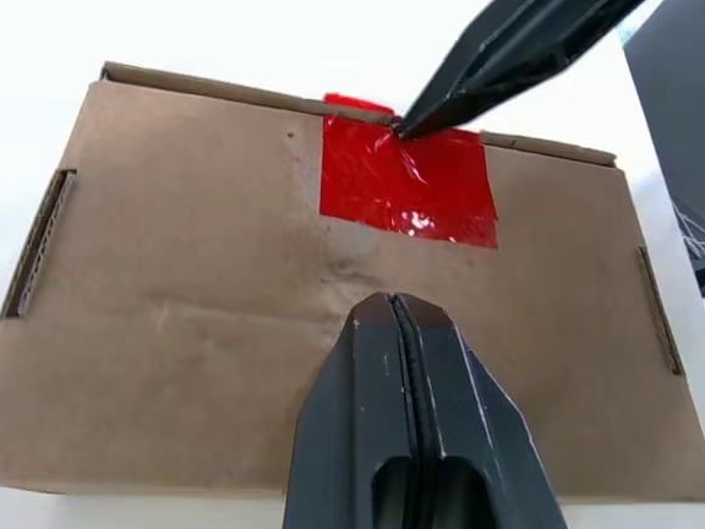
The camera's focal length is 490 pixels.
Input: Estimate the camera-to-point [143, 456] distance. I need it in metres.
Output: 0.08 meters
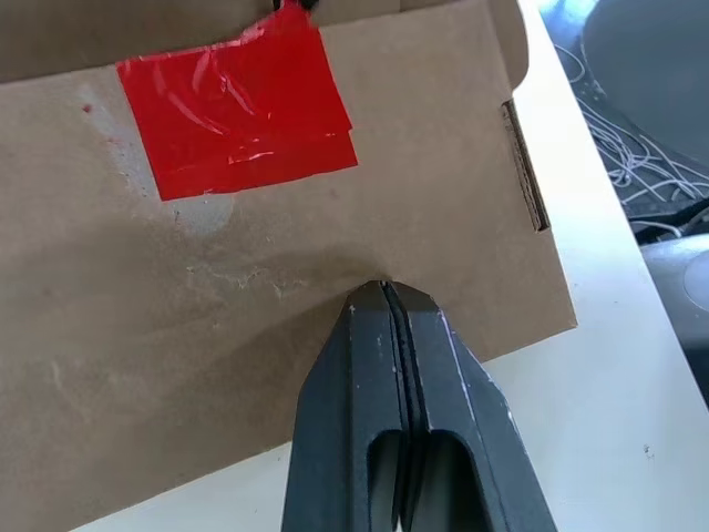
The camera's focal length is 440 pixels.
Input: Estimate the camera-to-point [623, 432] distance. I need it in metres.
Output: 0.14 meters
